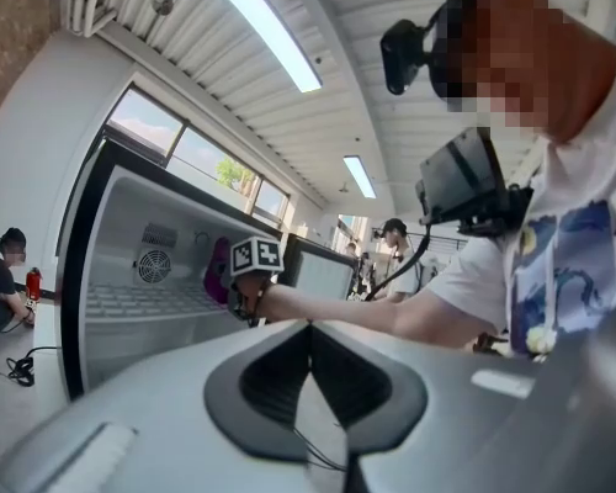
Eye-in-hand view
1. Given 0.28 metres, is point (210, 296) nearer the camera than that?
no
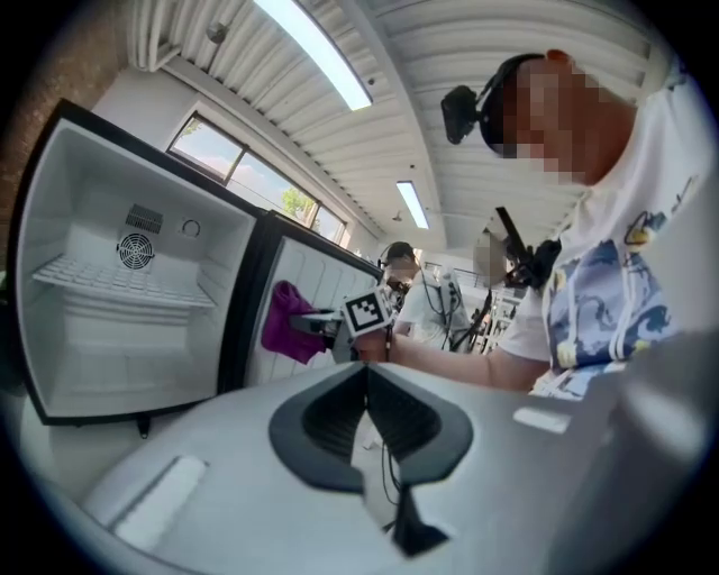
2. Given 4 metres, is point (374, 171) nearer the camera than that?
yes
